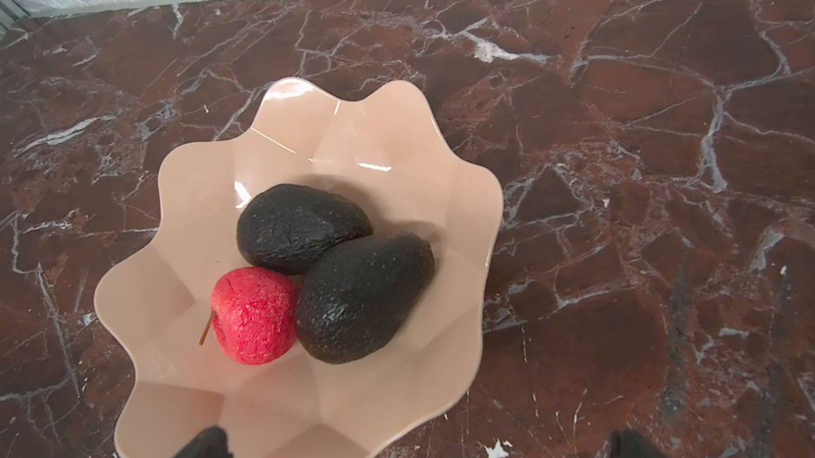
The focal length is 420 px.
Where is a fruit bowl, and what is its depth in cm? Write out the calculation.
Position in the image: (309, 416)
Opposite edges: (118, 419), (469, 163)
Span in the image = √((469 − 118)² + (419 − 163)²) = 434 px
Real span ≈ 24.0 cm
Distance from the camera = focal length × real span / span in the image = 420 × 24.0 / 434 = 23.2 cm
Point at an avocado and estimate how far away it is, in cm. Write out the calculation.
Position in the image: (363, 286)
Opposite edges: (314, 264), (404, 321)
Span in the image = √((404 − 314)² + (321 − 264)²) = 107 px
Real span ≈ 6.1 cm
Distance from the camera = focal length × real span / span in the image = 420 × 6.1 / 107 = 23.9 cm
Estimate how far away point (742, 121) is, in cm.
29.7
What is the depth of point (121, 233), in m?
0.38
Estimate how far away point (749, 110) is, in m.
0.30
